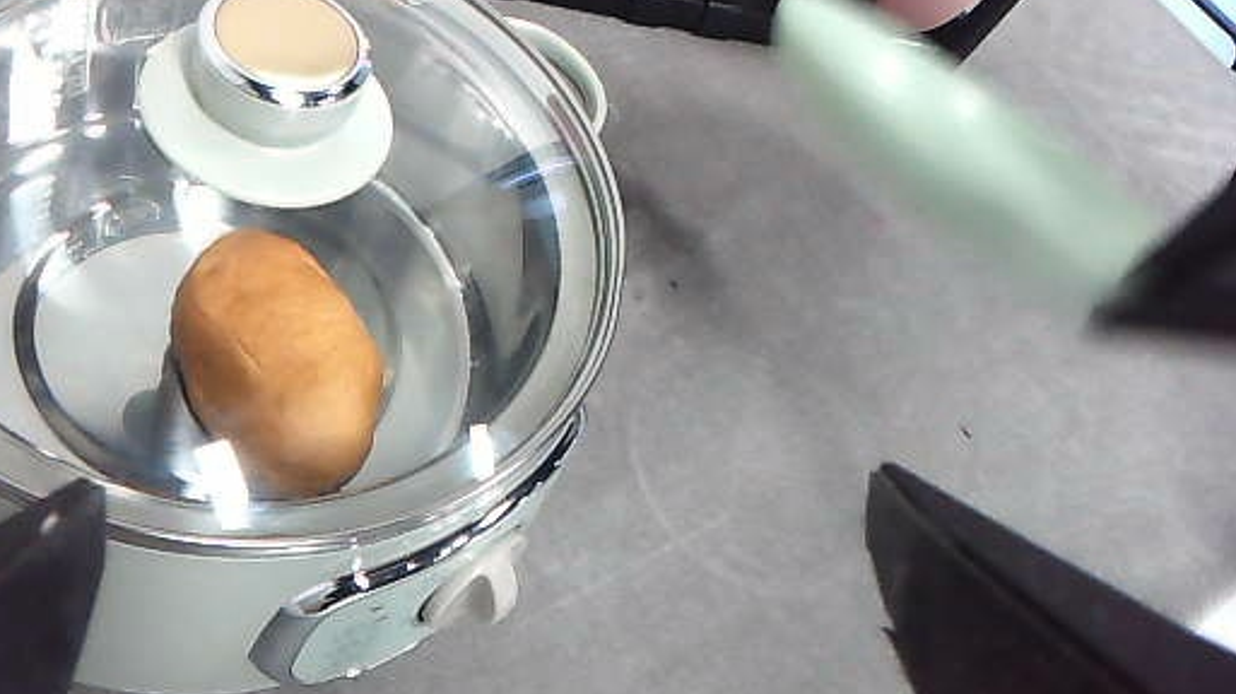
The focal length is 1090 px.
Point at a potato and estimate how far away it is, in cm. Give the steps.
Position in the image: (275, 353)
Edge pixels: (195, 264), (360, 465)
Apparent size = sqrt((360 - 195)**2 + (465 - 264)**2) = 260 px
True size ~ 8.3 cm
Distance from the camera = focal length * true size / apparent size = 1090 * 8.3 / 260 = 34.8 cm
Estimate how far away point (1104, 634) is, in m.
0.088
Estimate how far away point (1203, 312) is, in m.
0.336
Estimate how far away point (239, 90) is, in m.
0.281
